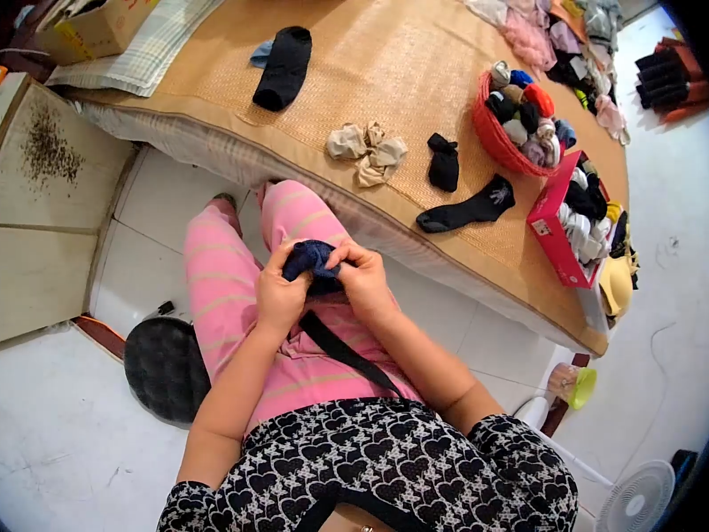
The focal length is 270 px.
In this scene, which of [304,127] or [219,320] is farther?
[304,127]

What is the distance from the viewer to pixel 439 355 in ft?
1.154

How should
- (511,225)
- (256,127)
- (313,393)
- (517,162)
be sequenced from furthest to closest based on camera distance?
1. (511,225)
2. (517,162)
3. (256,127)
4. (313,393)

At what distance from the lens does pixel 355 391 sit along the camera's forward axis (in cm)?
33.4

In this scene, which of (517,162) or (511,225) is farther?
(511,225)

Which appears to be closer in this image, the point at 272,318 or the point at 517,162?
the point at 272,318

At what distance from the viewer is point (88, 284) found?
717 mm

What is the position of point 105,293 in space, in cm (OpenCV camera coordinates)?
(-100.1, 11.8, 76.1)

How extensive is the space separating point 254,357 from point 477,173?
0.566 metres

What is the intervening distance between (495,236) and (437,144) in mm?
235

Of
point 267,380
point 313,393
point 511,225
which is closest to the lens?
point 313,393

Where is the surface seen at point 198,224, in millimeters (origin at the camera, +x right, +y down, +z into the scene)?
(-285, -77, 438)

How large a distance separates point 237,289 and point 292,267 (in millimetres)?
135

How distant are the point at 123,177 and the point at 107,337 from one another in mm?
647

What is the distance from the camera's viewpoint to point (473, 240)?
0.537 metres

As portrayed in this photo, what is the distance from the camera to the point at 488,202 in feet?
1.793

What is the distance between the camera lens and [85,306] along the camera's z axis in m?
0.695

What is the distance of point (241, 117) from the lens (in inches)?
16.94

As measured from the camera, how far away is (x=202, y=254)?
0.424 meters

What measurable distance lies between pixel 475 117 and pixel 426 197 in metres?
0.264

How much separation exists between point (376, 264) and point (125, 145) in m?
0.982

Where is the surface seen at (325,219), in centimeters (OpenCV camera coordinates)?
(-4.8, -7.9, 45.2)

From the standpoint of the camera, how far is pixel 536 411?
114.2cm
